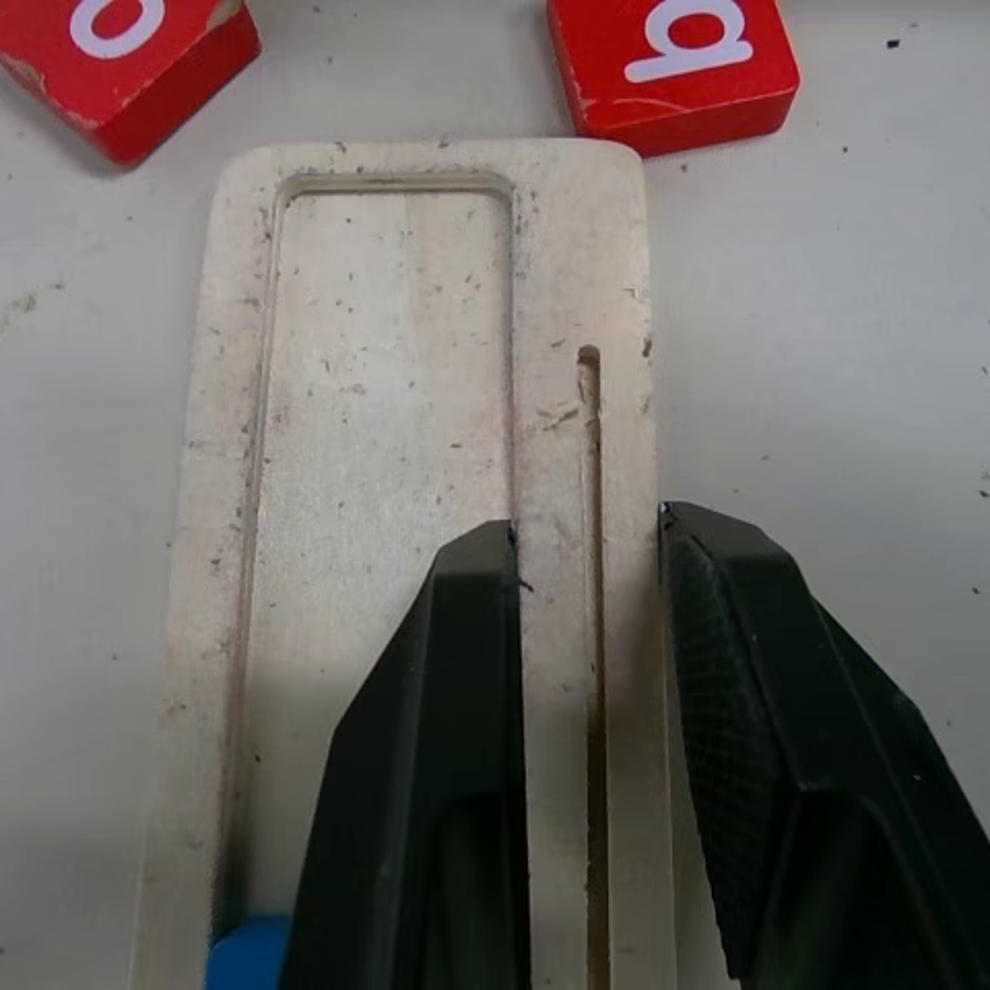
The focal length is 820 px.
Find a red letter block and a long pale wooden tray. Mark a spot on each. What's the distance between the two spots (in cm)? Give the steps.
Red letter block: pixel (667, 77), depth ≈ 11.2 cm
Long pale wooden tray: pixel (423, 351), depth ≈ 11.1 cm
Difference in the image plane ≈ 5.1 cm
Depth difference = 11.2 − 11.1 = 0.1 cm
Total distance = √(difference in the image plane² + depth difference²) = √(5.1² + 0.1²) = 5.1 cm
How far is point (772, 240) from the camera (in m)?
0.11
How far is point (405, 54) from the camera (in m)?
0.12
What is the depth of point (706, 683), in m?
0.08
